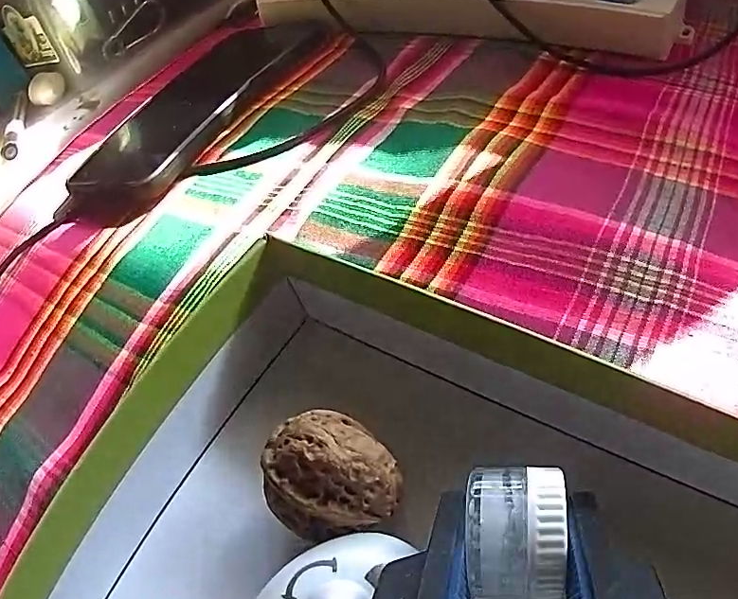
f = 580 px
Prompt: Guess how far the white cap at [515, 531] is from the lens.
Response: 4 inches

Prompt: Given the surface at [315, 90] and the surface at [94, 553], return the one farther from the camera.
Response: the surface at [315, 90]

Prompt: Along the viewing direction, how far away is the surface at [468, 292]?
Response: 7 inches

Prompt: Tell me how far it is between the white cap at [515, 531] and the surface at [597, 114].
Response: 7 inches

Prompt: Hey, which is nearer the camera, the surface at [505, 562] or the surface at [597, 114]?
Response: the surface at [505, 562]

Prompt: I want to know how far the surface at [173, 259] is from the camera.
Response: 9 inches

